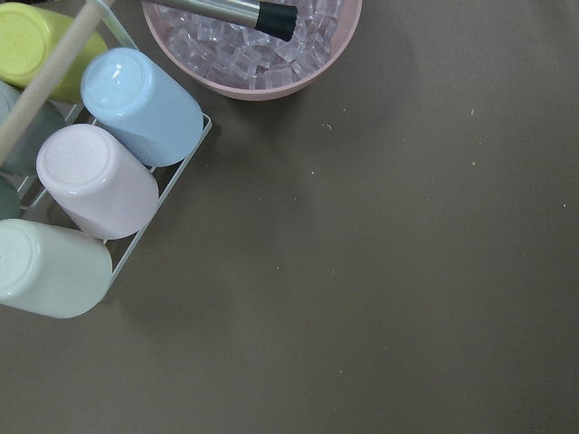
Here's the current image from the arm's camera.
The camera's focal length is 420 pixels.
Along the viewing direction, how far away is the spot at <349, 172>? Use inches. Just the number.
18.3
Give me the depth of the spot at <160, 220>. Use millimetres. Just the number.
448
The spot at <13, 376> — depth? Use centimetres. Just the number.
42.6
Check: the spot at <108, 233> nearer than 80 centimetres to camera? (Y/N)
Y
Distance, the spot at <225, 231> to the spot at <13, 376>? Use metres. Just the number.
0.261
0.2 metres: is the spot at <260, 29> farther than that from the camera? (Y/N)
Y
